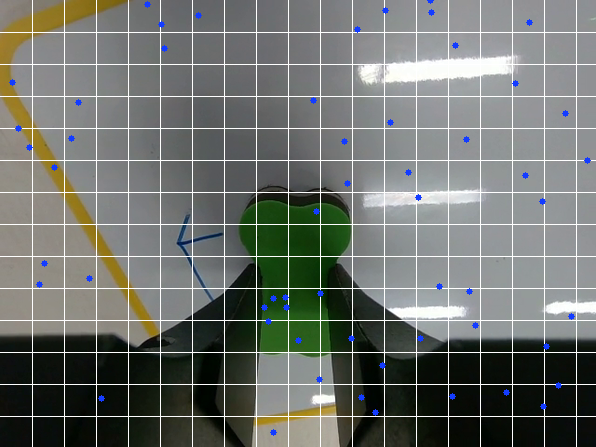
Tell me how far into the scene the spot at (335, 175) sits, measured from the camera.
5.4 in

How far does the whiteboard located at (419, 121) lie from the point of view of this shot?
4.9 in

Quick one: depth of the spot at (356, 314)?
3.5 in

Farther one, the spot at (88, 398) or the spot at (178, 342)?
the spot at (178, 342)

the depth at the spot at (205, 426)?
2.4 in

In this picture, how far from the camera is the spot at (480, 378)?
1.1 in

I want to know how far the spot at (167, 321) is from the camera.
7.1 in

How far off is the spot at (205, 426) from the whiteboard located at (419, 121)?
4.5 in

